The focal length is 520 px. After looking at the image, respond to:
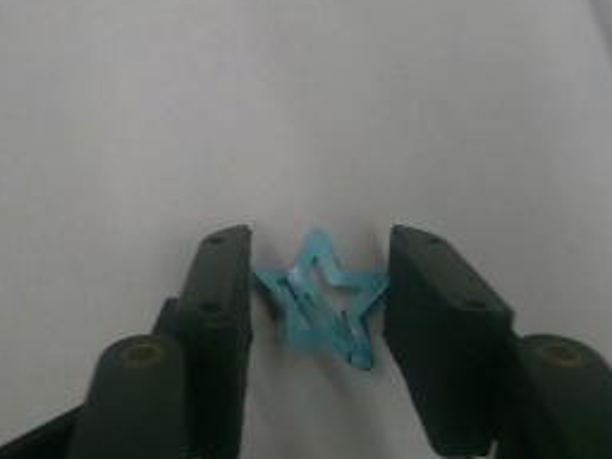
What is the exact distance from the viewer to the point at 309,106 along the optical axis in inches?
4.49

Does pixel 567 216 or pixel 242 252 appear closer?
pixel 242 252

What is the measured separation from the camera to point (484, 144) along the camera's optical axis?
0.117 m

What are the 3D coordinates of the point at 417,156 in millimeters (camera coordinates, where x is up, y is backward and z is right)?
(16, -115, 24)

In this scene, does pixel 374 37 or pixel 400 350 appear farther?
pixel 374 37

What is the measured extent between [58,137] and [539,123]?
105 millimetres

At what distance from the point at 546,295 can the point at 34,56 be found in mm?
123

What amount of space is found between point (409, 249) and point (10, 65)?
93 millimetres

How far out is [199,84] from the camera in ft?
0.368

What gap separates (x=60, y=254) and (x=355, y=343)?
6.4cm

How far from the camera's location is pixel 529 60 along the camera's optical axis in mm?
119

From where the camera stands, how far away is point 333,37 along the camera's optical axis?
0.380 ft

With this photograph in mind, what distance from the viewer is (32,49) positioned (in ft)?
0.359

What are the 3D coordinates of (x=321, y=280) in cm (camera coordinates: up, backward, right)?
(-1.0, -10.3, 0.3)

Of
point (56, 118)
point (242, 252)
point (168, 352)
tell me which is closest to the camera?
point (168, 352)

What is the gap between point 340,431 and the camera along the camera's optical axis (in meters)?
0.109

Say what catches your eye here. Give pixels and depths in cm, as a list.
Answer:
- small teal star-shaped hair clip [321, 307]: 9.5 cm

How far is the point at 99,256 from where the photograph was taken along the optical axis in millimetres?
108
